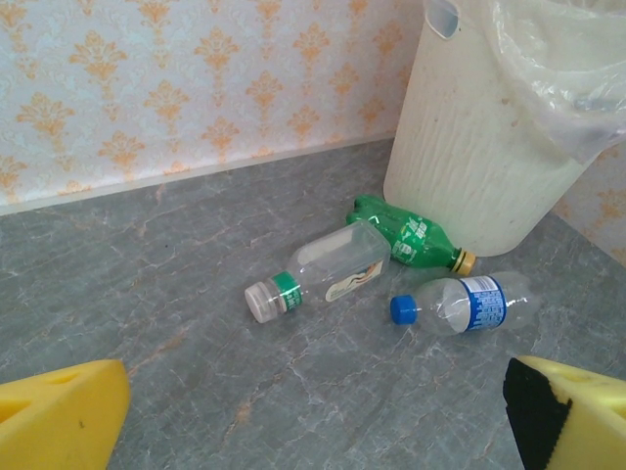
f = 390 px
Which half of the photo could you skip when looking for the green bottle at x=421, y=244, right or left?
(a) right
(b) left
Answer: b
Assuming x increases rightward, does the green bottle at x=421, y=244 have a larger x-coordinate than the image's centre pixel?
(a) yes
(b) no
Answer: a
